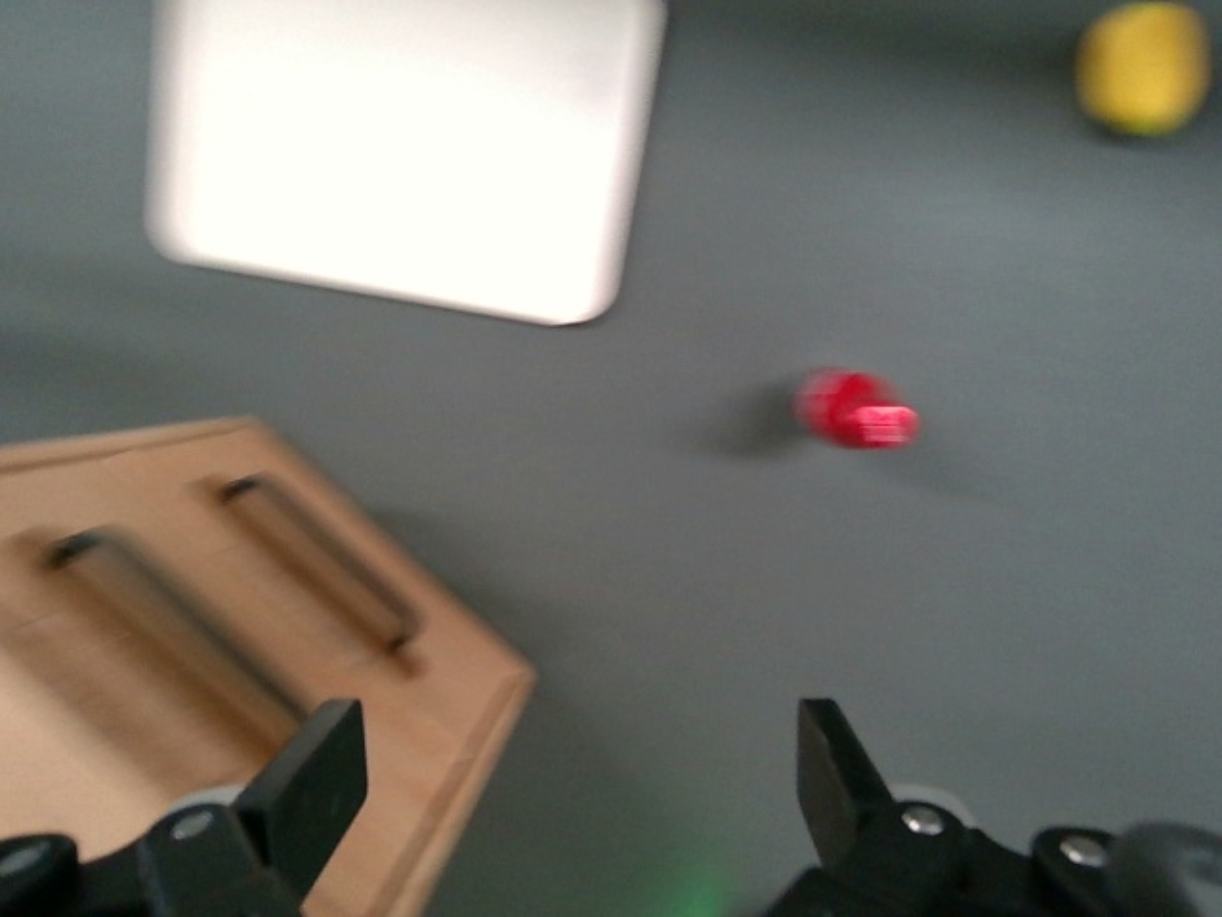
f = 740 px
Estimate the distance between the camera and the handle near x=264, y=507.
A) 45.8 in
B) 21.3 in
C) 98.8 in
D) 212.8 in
B
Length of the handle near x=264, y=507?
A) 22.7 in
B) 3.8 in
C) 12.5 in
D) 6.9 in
D
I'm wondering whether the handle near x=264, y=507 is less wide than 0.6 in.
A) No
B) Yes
A
